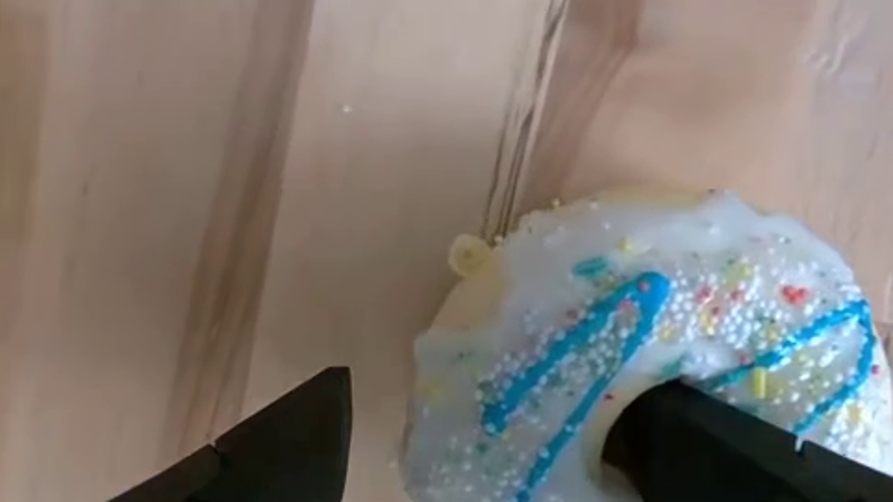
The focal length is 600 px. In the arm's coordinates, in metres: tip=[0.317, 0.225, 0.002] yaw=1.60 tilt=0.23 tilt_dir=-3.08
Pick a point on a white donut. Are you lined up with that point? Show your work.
White donut: pixel (569, 410)
Going straight down, the gripper lands at: (494, 389)
Error right in the picture ≈ 0.008 m
Error up in the picture ≈ 0.004 m
Picture right, in the arm's axes = (cos(yaw), sin(yaw)) = (cos(1.60), sin(1.60)) = (-0.029, 1.000)
Picture up, in the arm's axes = (-sin(yaw), cos(yaw)) = (-1.000, -0.029)
Move = error right · picture right + error up · picture up = 0.008 · (-0.029, 1.000) + 0.004 · (-1.000, -0.029) = (-0.004, 0.008) m
Target = tip + move = (0.317, 0.225) + (-0.004, 0.008) = (0.313, 0.233) m
Length of the move = √((-0.004)² + 0.008²) = 0.009 m
Lined up (within 0.02 m)? 0.009 < 0.02, so yes
